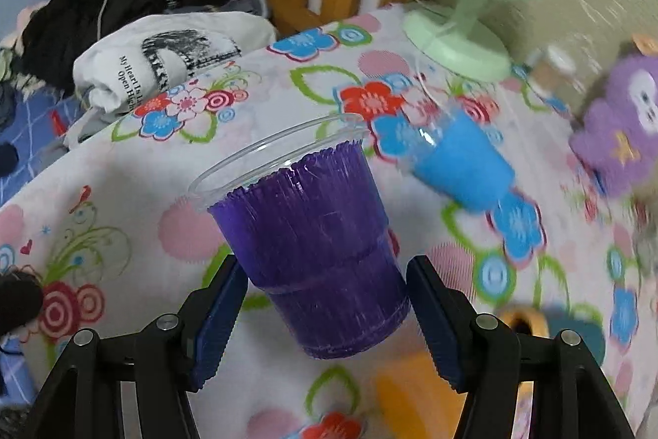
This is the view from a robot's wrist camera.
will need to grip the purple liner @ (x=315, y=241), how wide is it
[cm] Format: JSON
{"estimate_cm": 4.9}

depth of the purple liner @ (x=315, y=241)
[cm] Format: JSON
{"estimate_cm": 9.2}

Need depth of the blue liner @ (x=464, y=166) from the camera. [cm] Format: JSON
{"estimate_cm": 21.7}

